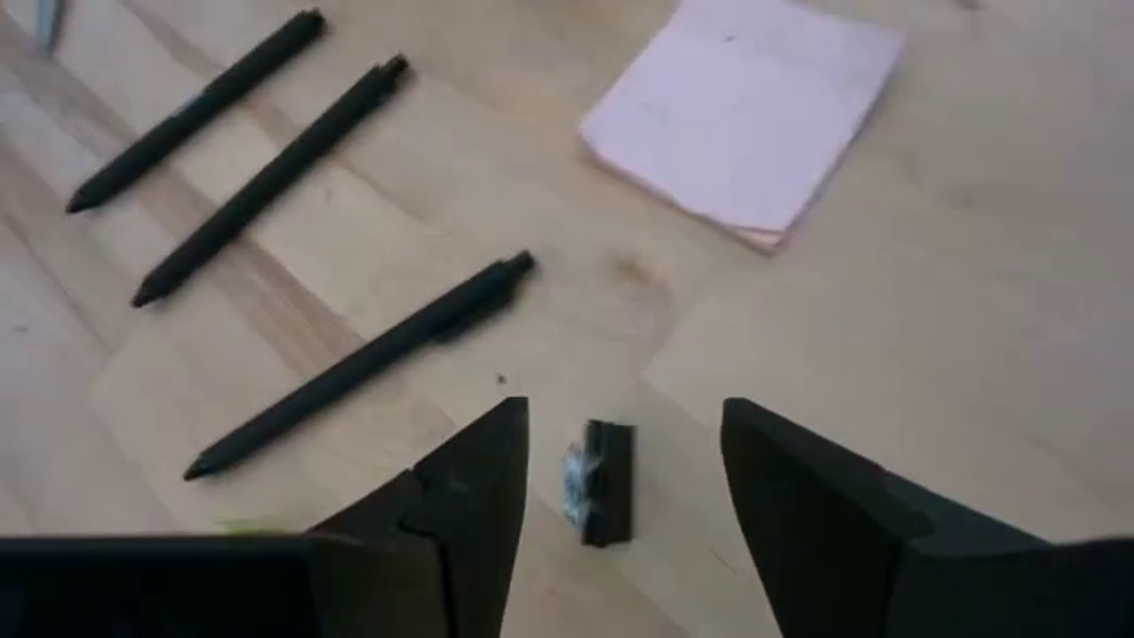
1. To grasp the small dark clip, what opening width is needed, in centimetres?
2.0
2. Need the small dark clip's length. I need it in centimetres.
3.5
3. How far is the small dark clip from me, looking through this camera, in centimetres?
16.5
